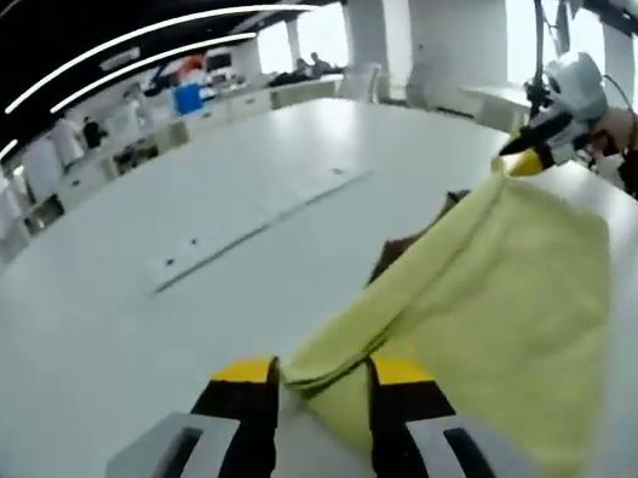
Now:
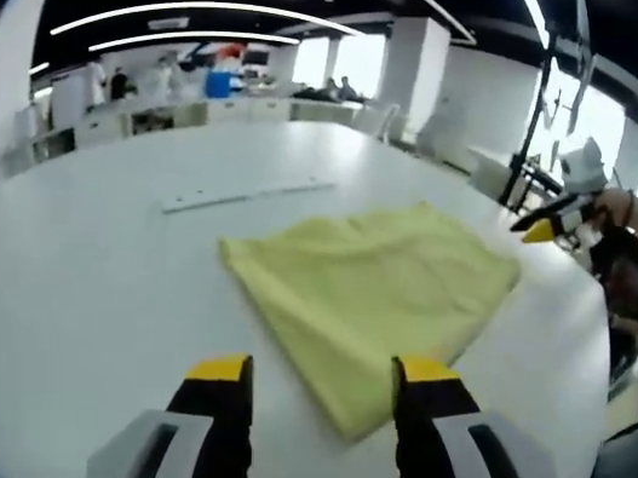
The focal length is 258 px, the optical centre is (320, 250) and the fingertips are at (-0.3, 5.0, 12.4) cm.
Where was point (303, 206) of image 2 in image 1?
[340, 213]
